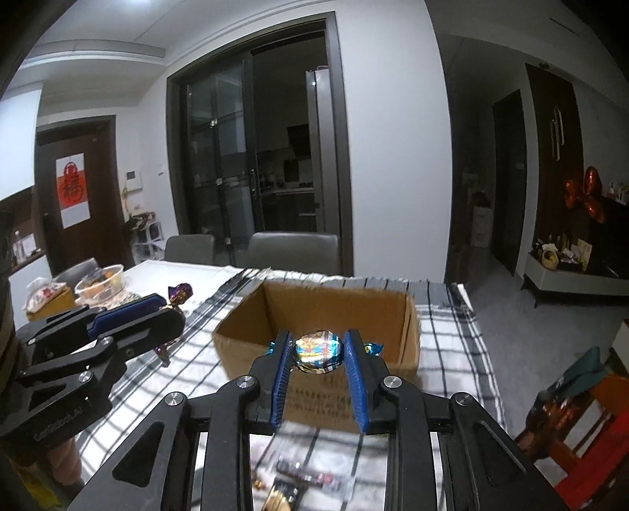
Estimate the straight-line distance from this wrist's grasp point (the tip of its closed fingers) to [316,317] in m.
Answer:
0.253

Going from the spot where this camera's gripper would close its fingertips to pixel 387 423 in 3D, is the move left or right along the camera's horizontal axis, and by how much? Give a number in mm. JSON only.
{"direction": "right", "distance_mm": 21}

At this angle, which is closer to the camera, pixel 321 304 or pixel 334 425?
pixel 334 425

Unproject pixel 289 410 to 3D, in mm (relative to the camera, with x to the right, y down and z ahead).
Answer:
(-38, 185, 281)

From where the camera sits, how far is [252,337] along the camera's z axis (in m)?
0.354

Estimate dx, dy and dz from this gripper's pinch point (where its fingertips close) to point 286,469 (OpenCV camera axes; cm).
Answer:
(-3.9, 20.1, 8.7)

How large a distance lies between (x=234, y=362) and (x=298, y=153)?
12.409ft

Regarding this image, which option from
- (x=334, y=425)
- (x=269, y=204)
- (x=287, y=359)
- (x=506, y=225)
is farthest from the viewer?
(x=269, y=204)

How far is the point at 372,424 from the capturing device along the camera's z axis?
0.065 meters

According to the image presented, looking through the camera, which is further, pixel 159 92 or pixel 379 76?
pixel 159 92

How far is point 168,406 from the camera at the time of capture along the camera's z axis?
0.059m

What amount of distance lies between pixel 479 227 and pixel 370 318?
3342 mm

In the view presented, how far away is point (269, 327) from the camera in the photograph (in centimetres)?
40.8

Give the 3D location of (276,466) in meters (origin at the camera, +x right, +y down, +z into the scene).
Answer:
(-0.050, 0.239, 0.221)

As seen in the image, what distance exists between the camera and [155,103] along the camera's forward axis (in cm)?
146.4

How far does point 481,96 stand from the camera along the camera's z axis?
2.055 m

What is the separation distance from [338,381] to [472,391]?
10.03 inches

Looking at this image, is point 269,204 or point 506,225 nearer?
point 506,225

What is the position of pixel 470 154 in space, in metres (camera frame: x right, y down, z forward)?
(2.246, -1.714, 2.754)

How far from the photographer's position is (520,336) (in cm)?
125.9

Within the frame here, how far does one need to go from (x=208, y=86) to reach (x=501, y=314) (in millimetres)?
3027

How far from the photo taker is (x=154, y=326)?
4.14 inches

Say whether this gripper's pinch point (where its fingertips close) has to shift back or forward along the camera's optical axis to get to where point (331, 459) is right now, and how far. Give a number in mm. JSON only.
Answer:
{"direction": "forward", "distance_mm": 110}

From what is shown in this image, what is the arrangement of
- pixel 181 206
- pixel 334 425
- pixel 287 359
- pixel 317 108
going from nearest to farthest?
pixel 287 359 < pixel 334 425 < pixel 317 108 < pixel 181 206

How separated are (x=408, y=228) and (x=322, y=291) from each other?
45.23 inches

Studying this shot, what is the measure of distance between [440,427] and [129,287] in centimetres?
108.2

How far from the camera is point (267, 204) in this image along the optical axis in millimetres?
3682
